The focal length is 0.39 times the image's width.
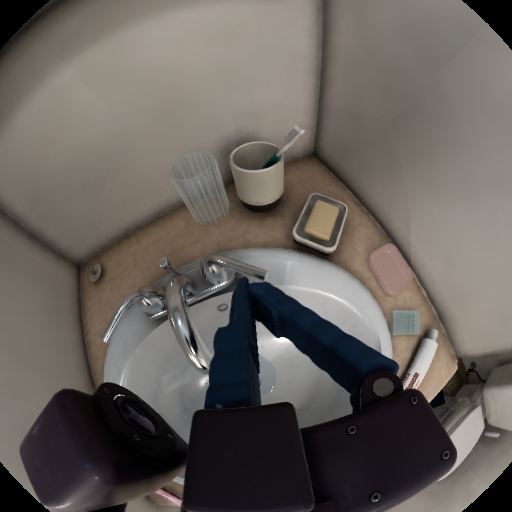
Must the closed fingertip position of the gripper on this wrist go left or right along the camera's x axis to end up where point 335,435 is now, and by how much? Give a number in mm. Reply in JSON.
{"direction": "right", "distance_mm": 32}

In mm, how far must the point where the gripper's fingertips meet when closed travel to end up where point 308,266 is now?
127

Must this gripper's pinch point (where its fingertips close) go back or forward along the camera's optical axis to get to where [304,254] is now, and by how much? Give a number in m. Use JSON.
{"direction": "forward", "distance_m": 0.101}

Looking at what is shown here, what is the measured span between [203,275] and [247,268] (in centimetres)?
8.1

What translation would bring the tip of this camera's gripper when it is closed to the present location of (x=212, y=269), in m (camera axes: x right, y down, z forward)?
(-0.051, -0.019, 0.048)

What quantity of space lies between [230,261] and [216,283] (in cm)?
6.4

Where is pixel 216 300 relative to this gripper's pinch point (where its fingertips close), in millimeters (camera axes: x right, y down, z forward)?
(-56, 32, 93)

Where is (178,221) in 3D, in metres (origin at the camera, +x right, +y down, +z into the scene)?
(-0.156, -0.069, 0.373)

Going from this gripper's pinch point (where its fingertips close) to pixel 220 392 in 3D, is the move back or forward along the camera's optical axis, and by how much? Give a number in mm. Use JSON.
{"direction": "back", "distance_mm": 123}

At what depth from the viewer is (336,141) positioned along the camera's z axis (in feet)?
1.08

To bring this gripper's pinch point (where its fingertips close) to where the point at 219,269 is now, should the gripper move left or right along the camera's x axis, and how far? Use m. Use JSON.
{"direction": "left", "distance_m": 0.043}

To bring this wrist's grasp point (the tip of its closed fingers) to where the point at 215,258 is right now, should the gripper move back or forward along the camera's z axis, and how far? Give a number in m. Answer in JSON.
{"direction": "forward", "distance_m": 0.026}

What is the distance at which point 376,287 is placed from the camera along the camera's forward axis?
0.916ft

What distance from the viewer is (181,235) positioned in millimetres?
357

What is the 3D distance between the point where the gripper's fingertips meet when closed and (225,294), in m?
0.10

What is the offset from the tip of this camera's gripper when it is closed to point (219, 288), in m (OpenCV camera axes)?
(-0.048, 0.010, 0.077)

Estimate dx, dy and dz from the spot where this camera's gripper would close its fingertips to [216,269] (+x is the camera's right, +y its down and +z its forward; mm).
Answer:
(-46, -19, 50)

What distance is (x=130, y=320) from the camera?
0.28 m

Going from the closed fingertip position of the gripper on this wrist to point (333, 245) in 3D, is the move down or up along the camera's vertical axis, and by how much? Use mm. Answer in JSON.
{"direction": "up", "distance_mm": 53}
